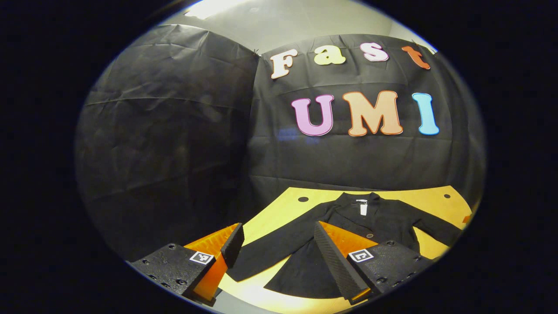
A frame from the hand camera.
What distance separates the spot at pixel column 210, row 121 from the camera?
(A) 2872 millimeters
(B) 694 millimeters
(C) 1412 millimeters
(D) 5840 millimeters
B
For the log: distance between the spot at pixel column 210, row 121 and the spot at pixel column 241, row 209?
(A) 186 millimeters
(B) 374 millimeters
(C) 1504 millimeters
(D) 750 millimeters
D
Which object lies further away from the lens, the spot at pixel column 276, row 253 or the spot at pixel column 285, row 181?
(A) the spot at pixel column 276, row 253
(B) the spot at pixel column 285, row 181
B
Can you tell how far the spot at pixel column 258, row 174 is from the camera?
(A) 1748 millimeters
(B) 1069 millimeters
B
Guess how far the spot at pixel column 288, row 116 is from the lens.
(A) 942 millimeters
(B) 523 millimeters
A
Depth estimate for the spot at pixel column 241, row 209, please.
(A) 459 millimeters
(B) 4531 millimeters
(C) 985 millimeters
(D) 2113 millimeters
C
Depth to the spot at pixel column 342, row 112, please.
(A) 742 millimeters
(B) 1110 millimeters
A
